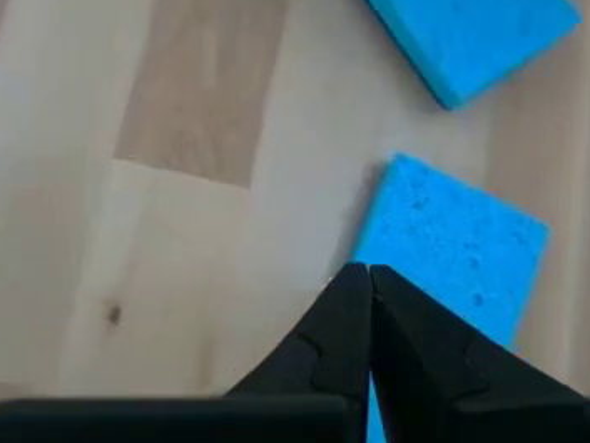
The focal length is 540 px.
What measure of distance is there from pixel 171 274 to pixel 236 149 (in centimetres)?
4.8

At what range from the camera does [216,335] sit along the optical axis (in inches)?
7.12

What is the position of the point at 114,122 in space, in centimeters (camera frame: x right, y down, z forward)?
(-6.1, -3.3, 18.3)

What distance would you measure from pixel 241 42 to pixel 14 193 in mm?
91

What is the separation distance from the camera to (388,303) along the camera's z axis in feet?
0.282

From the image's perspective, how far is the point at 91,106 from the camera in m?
0.183

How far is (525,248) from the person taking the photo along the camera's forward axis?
0.193m

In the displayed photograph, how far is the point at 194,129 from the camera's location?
18.7 centimetres

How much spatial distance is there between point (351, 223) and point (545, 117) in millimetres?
92

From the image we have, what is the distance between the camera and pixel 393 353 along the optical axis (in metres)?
0.082

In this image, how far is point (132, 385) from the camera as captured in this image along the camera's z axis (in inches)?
6.89

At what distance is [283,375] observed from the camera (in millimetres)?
64

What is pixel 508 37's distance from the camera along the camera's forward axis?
191mm

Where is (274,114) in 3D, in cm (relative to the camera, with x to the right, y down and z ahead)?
(-0.7, -3.8, 19.2)

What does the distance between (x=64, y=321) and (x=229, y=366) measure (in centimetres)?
5.4

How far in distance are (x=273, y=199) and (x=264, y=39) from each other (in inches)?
2.32

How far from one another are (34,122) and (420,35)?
134 millimetres

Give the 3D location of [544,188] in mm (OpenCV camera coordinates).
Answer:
(97, -13, 208)
